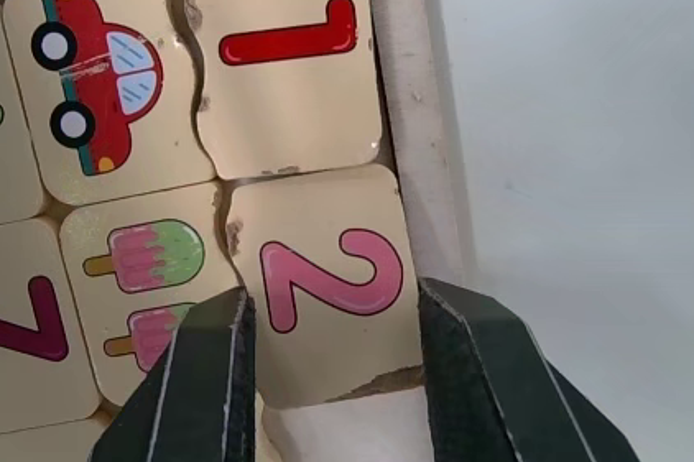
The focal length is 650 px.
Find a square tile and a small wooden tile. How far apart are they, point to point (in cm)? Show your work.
Square tile: at (326, 235), depth ≈ 10.4 cm
Small wooden tile: at (278, 12), depth ≈ 9.9 cm
Difference in the image plane ≈ 3.5 cm
Depth difference = 10.4 - 9.9 = 0.5 cm
Straight-line distance = √(difference in the image plane² + depth difference²) = √(3.5² + 0.5²) = 3.5 cm
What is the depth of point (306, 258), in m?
0.104
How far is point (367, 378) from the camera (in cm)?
10.7
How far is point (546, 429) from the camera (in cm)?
6.5
